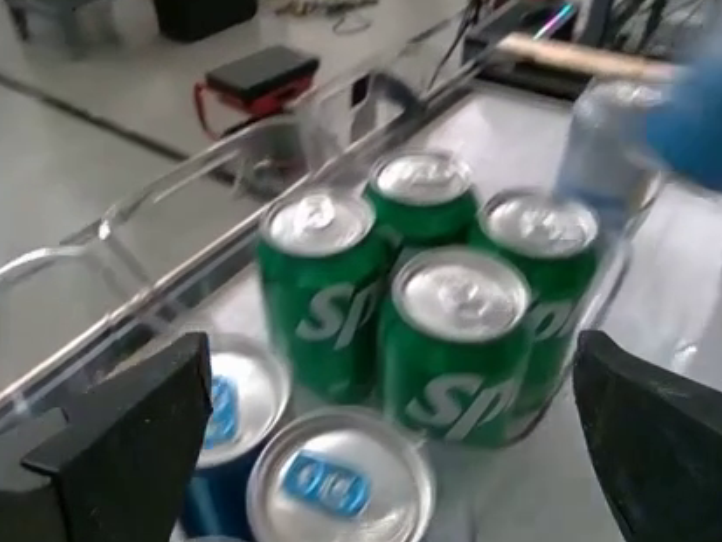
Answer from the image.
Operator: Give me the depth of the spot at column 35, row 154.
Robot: 7.6 feet
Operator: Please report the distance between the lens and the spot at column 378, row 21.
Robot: 11.2 feet
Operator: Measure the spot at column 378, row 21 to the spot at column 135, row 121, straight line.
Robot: 5.4 feet
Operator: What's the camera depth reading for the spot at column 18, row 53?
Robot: 10.4 feet
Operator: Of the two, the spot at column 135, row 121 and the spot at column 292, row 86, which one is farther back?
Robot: the spot at column 135, row 121
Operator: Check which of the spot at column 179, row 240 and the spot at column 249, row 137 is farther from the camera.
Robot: the spot at column 179, row 240
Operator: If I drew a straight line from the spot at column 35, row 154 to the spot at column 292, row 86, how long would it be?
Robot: 3.8 feet
